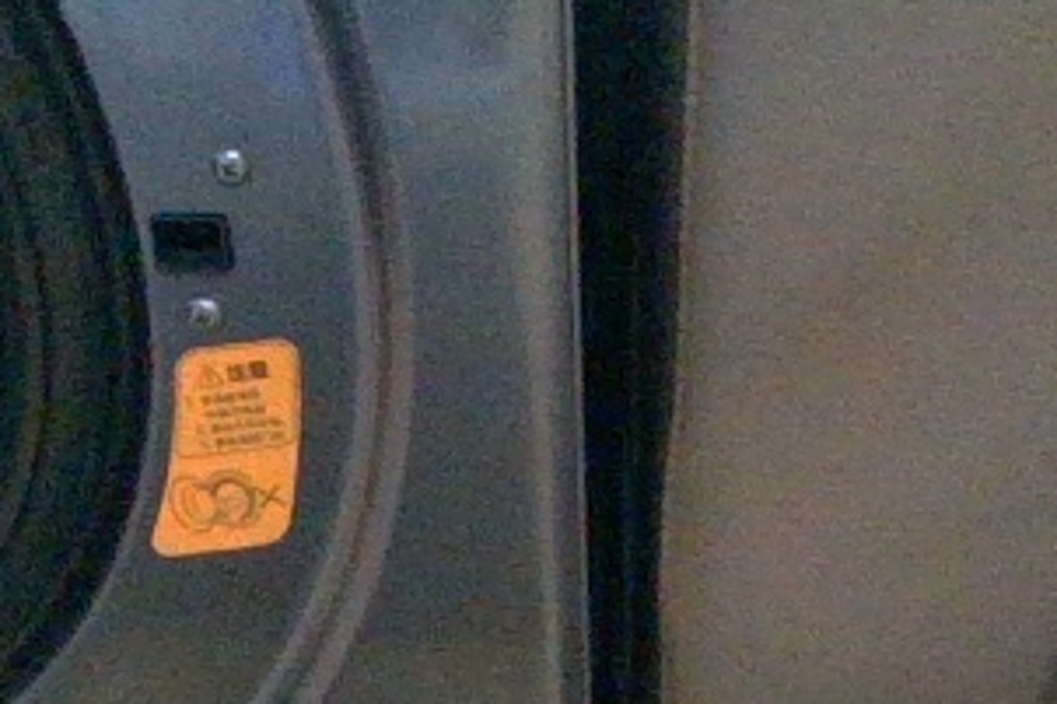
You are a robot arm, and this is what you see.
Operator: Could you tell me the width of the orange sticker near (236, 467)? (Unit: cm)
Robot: ~3.1 cm.
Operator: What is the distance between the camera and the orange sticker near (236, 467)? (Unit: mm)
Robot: ~356 mm.
